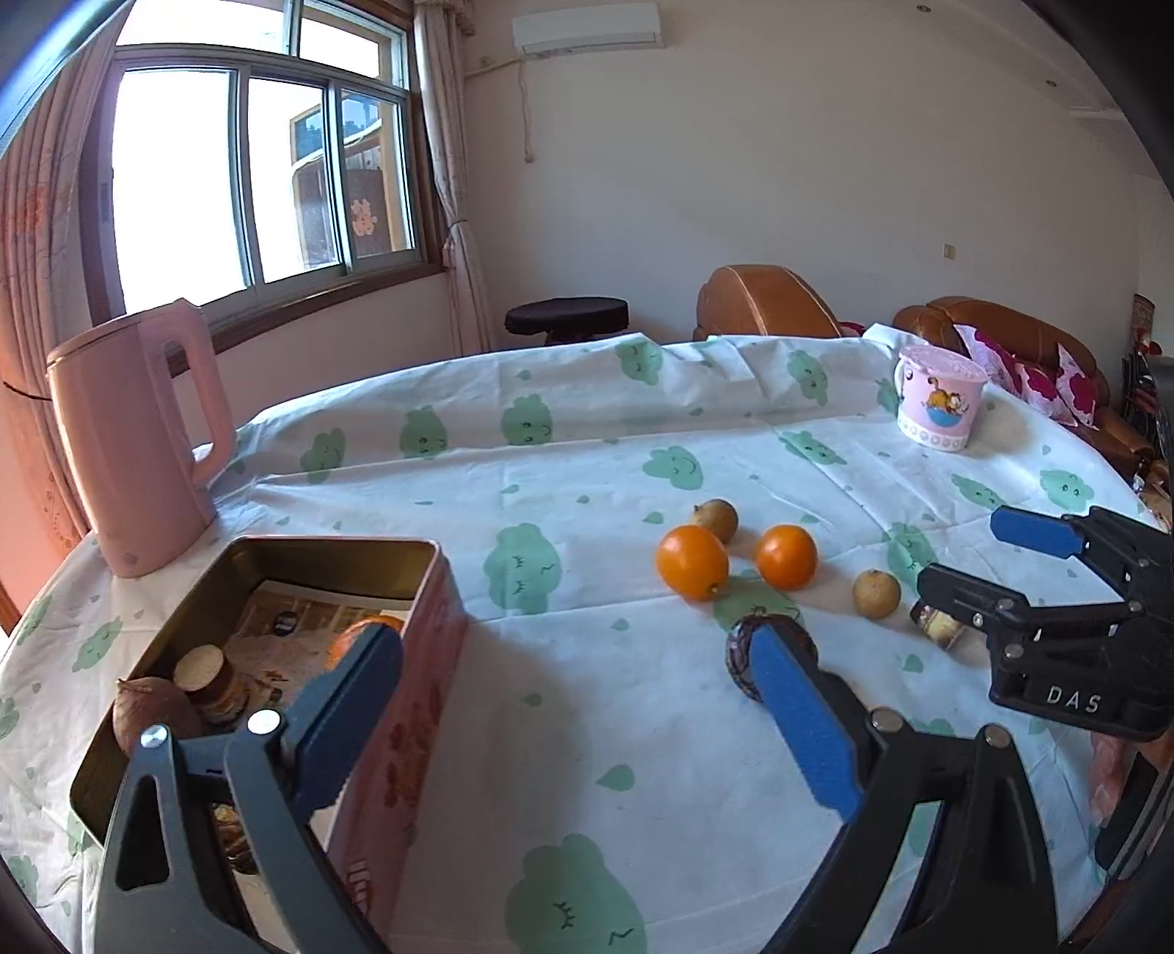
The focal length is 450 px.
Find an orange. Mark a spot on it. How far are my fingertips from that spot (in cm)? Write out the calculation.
Where the fingertips would meet: pixel (573, 619), depth ~ 13.1 cm
Orange: pixel (690, 558), depth ~ 20.8 cm
Forward = object depth - fingertip depth = 20.8 - 13.1 = 7.7 cm
Right of the fingertips ~ 5.6 cm
Down from the fingertips ~ -0.8 cm
Total distance = sqrt(forward**2 + right**2 + down**2) = sqrt(7.7**2 + 5.6**2 + (-0.8)**2) = 9.6 cm
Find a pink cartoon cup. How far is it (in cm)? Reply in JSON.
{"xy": [939, 385], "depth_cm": 30.2}
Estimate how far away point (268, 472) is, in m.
0.351
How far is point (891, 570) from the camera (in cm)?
21.0
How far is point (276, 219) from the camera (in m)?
1.067
